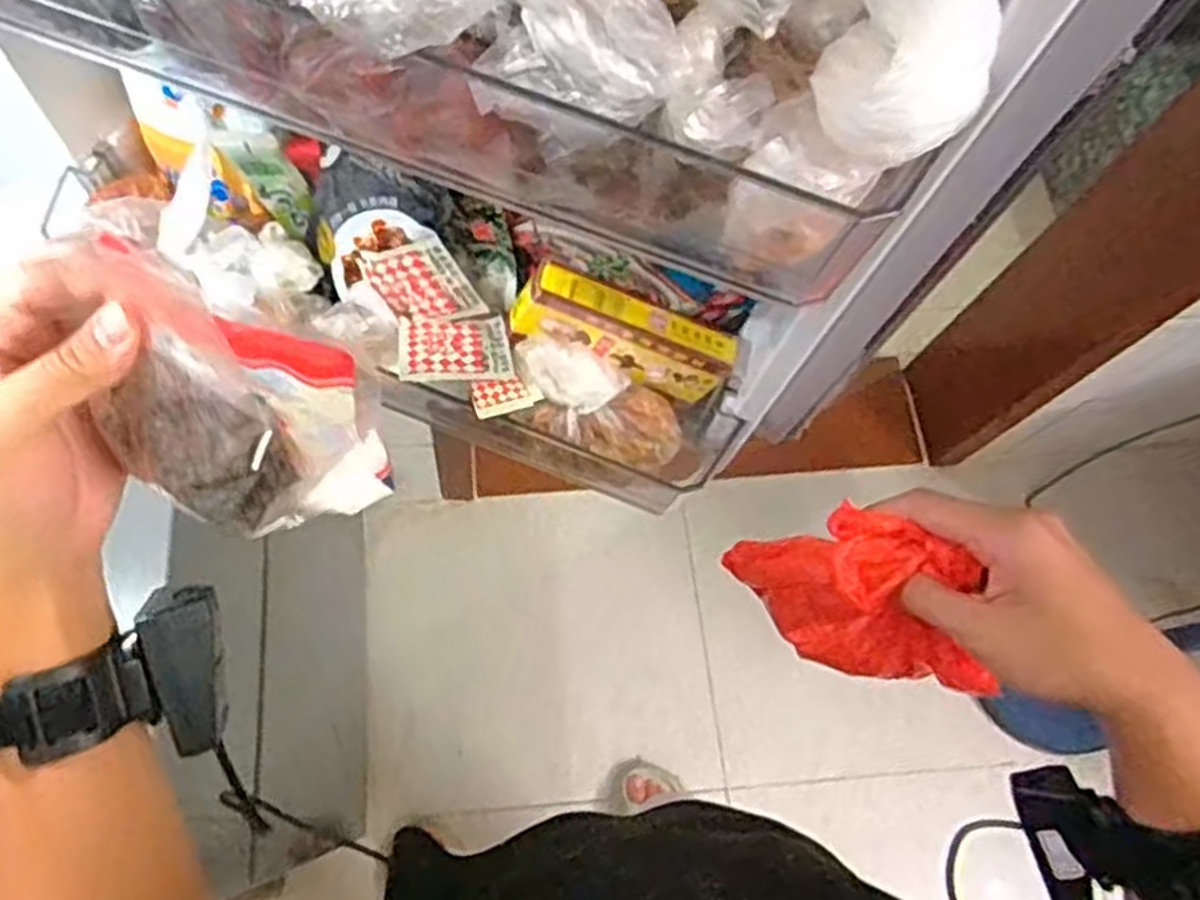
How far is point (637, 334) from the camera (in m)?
0.507
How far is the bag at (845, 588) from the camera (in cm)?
52.6
